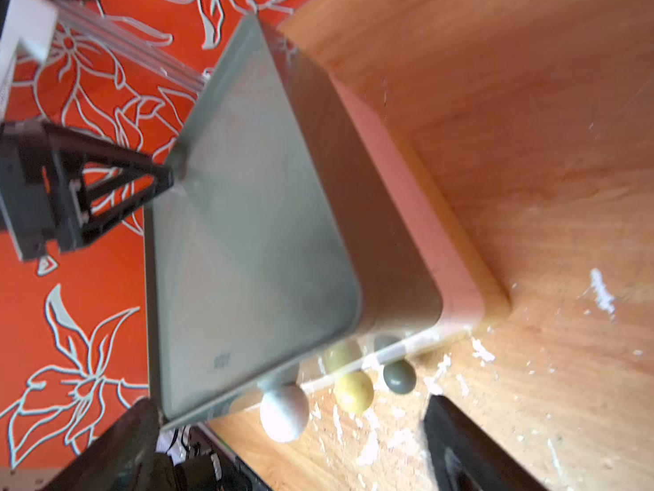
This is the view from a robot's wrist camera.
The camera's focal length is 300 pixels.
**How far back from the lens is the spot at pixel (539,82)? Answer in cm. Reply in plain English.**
The range from the camera to the spot at pixel (539,82) is 27.4 cm.

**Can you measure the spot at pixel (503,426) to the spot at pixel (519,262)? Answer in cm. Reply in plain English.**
Measured point to point, the spot at pixel (503,426) and the spot at pixel (519,262) are 12.5 cm apart.

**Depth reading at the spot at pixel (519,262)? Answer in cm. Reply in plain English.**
In this image, the depth of the spot at pixel (519,262) is roughly 26.6 cm.

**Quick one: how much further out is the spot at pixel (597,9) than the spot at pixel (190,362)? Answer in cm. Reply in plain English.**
The front-to-back separation from the spot at pixel (190,362) back to the spot at pixel (597,9) is 8.1 cm.

